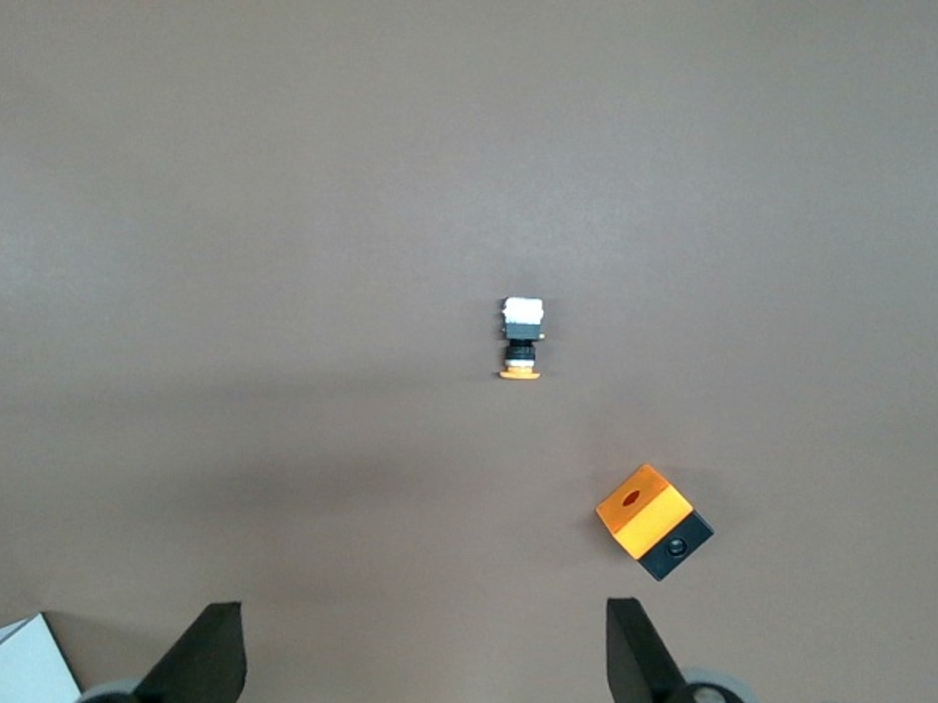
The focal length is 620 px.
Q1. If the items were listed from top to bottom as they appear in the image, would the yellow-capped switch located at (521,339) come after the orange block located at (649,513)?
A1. no

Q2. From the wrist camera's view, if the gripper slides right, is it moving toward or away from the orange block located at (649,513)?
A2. toward

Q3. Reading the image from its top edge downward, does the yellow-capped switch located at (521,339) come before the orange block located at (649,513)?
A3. yes

